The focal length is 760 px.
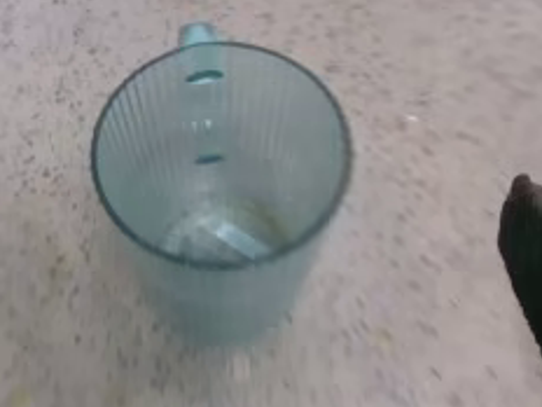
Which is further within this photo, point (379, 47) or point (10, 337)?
point (379, 47)

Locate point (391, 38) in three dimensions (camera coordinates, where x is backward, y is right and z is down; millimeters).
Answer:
(-406, 60, -84)

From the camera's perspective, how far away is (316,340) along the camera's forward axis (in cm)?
33.0

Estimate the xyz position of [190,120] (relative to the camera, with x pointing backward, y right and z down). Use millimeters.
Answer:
(-293, -32, -32)

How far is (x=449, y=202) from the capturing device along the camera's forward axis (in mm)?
364

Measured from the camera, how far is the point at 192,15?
407 millimetres

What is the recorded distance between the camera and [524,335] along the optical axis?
337mm

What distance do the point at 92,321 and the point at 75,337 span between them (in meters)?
0.010

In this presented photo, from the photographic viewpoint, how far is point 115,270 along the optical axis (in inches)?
13.37

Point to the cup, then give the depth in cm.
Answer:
(220, 190), 34.2 cm

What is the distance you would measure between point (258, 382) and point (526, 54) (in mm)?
217

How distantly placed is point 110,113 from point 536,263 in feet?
0.569

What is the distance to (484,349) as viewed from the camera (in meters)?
0.333

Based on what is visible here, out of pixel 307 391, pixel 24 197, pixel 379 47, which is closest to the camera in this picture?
pixel 307 391

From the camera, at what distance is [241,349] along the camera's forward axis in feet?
1.072

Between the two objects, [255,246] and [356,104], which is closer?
[255,246]

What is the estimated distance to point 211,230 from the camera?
34.9 centimetres

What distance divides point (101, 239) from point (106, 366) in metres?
0.061
